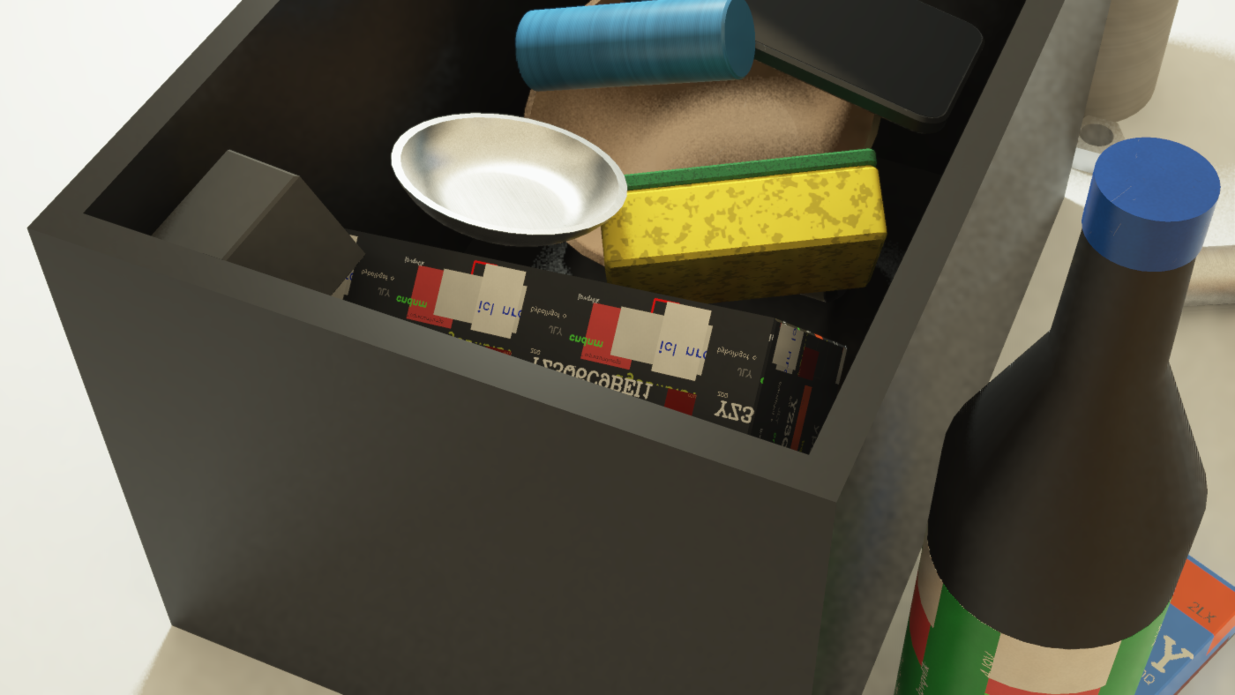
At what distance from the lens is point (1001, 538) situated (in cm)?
49.8

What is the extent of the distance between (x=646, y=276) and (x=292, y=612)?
7.03 inches

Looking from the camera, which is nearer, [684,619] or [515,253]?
[684,619]

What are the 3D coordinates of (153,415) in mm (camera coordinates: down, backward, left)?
(23, -593, 154)

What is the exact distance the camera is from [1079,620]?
50.8 cm

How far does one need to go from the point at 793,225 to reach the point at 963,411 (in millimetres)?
137

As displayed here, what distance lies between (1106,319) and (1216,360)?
0.37 metres

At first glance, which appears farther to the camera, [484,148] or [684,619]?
[484,148]

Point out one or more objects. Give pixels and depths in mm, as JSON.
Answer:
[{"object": "cylinder", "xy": [635, 44], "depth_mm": 679}, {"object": "bowl", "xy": [508, 178], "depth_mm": 648}]

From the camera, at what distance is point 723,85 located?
800mm

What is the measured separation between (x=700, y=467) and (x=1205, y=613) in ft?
0.93

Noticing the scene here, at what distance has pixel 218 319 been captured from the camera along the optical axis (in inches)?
21.02

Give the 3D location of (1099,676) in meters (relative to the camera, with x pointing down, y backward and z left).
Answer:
(0.099, -0.534, -0.144)

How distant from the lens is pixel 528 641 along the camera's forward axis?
1.946 ft

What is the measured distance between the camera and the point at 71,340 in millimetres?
580

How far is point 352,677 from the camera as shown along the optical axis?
67.1cm

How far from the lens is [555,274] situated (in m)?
0.58

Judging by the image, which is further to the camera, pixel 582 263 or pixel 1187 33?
pixel 1187 33
